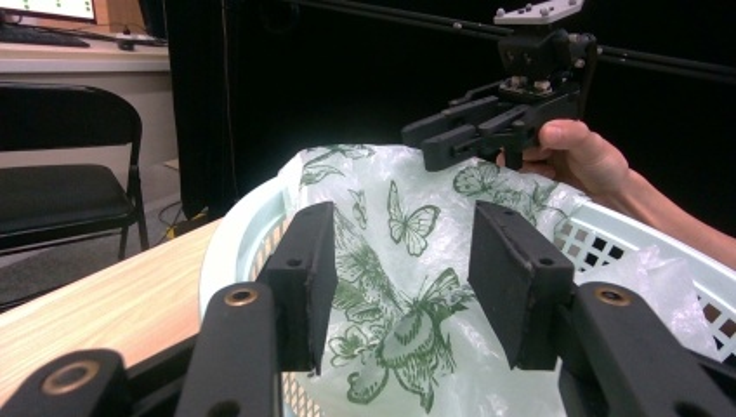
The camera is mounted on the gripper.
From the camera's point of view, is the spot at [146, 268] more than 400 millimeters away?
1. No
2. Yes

2

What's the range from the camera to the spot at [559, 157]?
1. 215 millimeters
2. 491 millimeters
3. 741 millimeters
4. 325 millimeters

4

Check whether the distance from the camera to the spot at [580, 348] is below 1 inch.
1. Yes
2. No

2

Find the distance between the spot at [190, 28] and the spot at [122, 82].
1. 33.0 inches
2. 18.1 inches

2

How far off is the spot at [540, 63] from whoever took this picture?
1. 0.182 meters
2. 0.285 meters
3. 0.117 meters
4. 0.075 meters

2

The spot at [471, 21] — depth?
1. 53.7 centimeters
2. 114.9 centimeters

2

